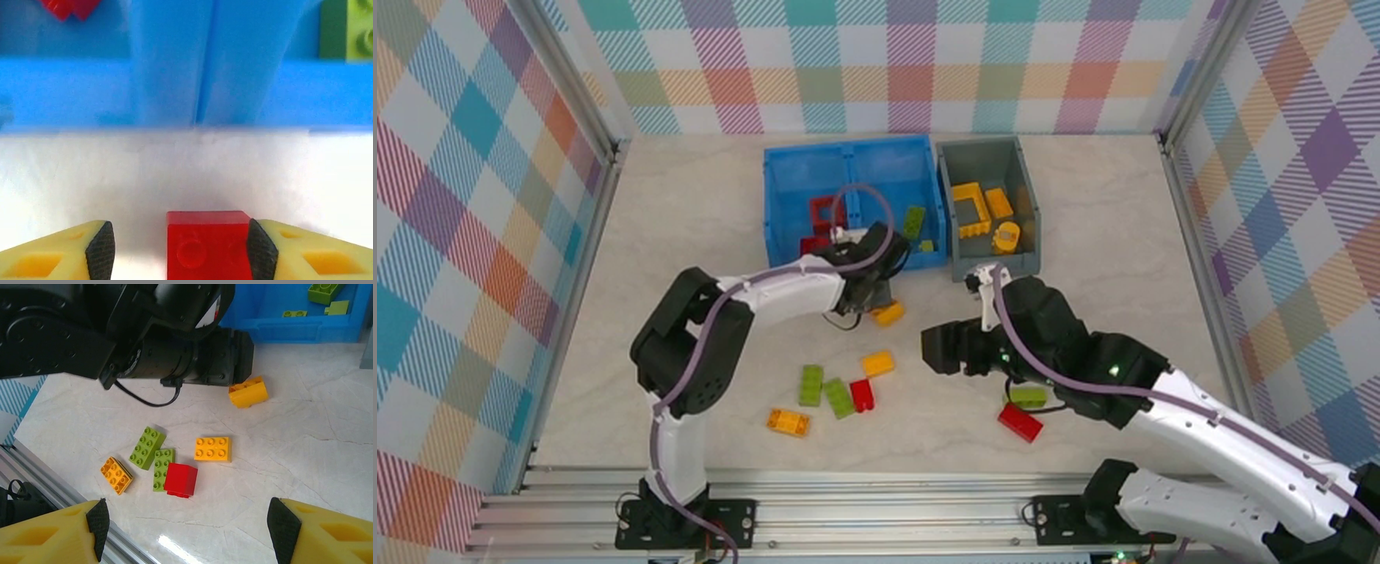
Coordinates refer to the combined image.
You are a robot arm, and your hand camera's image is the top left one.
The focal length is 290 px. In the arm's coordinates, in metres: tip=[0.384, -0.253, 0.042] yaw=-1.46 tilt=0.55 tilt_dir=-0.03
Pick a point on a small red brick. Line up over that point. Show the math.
Small red brick: at (208, 258)
Where the gripper would land: (179, 233)
Error right in the picture ~ 0.009 m
Error up in the picture ~ -0.008 m
Picture right, in the arm's axes = (cos(yaw), sin(yaw)) = (cos(-1.46), sin(-1.46)) = (0.111, -0.994)
Picture up, in the arm's axes = (-sin(yaw), cos(yaw)) = (0.994, 0.111)
Move = error right * picture right + error up * picture up = 0.009 * (0.111, -0.994) + (-0.008) * (0.994, 0.111) = (-0.007, -0.010) m
Target = tip + move = (0.384, -0.253) + (-0.007, -0.010) = (0.377, -0.263) m
Length of the move = sqrt((-0.007)**2 + (-0.010)**2) = 0.012 m
Lined up before moving (within 0.02 m)? 0.012 < 0.02, so yes
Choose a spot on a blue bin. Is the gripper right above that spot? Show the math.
Blue bin: at (167, 87)
Where the gripper would land: (179, 233)
Error right in the picture ~ -0.007 m
Error up in the picture ~ 0.039 m
Picture right, in the arm's axes = (cos(yaw), sin(yaw)) = (cos(-1.46), sin(-1.46)) = (0.111, -0.994)
Picture up, in the arm's axes = (-sin(yaw), cos(yaw)) = (0.994, 0.111)
Move = error right * picture right + error up * picture up = -0.007 * (0.111, -0.994) + 0.039 * (0.994, 0.111) = (0.038, 0.011) m
Target = tip + move = (0.384, -0.253) + (0.038, 0.011) = (0.422, -0.242) m
Length of the move = sqrt(0.038**2 + 0.011**2) = 0.040 m
Lined up (within 0.02 m)? 0.040 >= 0.02, so no
